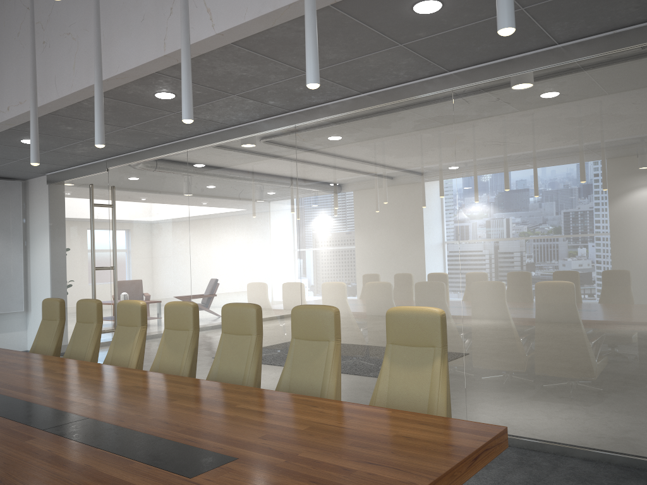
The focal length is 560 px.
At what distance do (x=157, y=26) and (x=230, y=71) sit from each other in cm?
73

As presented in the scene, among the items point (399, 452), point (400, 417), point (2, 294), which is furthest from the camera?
point (2, 294)

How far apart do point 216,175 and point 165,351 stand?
299 cm

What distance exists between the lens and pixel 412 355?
147 inches

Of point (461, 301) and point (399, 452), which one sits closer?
point (399, 452)

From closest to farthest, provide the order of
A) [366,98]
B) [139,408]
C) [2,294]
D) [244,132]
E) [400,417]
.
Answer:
[400,417], [139,408], [366,98], [244,132], [2,294]

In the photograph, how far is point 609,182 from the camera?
456 cm

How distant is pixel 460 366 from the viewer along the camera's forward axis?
17.6 feet

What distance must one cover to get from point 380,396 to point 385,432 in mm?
1064

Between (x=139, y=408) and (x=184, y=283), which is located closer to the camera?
(x=139, y=408)

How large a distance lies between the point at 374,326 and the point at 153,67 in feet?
11.0

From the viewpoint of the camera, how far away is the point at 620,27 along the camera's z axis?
445cm

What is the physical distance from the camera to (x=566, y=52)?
4743 millimetres

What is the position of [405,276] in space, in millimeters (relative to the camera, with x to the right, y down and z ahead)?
(841, 351, 5717)

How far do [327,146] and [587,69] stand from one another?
9.03 feet

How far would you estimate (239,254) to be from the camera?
284 inches

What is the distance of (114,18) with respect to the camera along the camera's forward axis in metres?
5.11

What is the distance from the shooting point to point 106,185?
911 centimetres

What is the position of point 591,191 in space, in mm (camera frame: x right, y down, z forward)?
(2221, -427, 4651)

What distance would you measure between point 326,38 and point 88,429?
3273mm

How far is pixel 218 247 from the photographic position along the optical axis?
7455mm

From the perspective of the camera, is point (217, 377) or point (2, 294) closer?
point (217, 377)

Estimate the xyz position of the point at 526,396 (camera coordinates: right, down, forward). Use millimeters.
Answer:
(1802, 1370, 4970)
